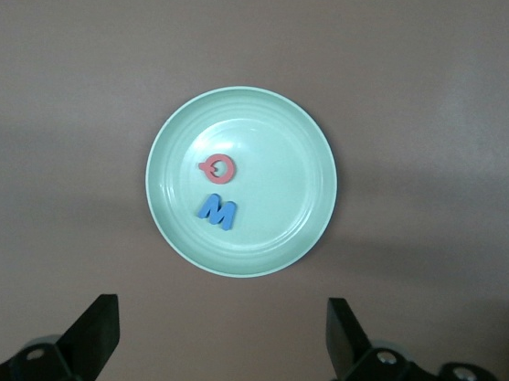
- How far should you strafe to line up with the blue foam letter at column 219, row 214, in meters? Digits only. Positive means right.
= -0.019
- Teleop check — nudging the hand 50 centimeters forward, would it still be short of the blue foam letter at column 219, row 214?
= no
